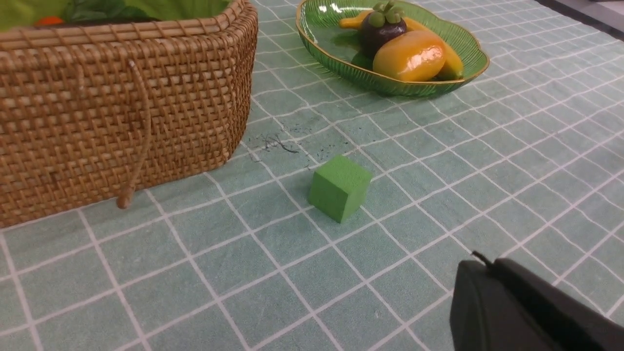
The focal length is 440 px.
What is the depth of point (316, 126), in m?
0.446
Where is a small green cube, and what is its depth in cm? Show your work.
Pixel: (340, 187)
Opposite edges: (322, 211), (355, 163)
Apparent size = √((355 - 322)² + (211 - 163)²) = 58 px
Physical size ≈ 4.8 cm
Depth = focal length × physical size / apparent size = 440 × 4.8 / 58 = 36.4 cm
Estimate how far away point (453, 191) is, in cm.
40.9
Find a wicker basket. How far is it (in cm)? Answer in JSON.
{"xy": [97, 107], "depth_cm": 27.7}
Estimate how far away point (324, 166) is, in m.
0.351
